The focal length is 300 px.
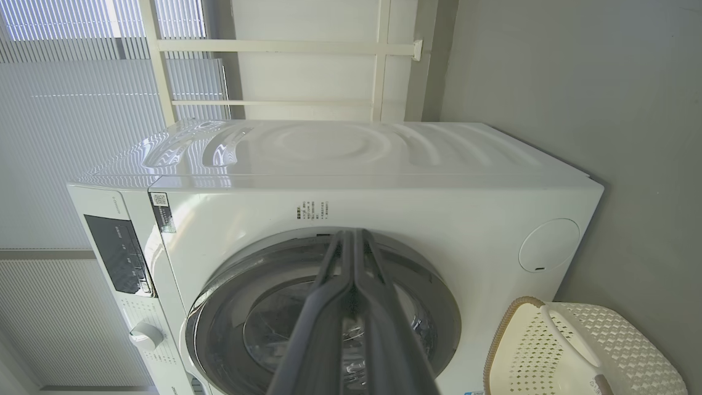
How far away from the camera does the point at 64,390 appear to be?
187.8cm

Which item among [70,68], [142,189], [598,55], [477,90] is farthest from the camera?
[70,68]

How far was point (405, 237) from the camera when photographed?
16.01 inches

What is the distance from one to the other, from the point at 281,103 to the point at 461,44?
0.652 m

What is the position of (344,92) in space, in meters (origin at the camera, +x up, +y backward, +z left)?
(0.402, -1.139, 0.027)

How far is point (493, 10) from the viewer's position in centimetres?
73.7

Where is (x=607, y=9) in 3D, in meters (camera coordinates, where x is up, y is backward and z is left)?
(0.285, -0.439, -0.389)

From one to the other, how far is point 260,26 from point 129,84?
0.560m

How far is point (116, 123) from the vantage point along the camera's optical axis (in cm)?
114.7

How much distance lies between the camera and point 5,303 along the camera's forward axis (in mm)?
1516

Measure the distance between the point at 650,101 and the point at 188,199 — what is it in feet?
2.028

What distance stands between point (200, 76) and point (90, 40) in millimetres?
417

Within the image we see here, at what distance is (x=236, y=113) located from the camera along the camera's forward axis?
113.8 cm

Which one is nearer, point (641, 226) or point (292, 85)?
point (641, 226)

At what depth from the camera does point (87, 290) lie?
59.91 inches

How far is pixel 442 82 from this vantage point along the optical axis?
101.1cm

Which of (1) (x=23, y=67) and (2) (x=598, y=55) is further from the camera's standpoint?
(1) (x=23, y=67)
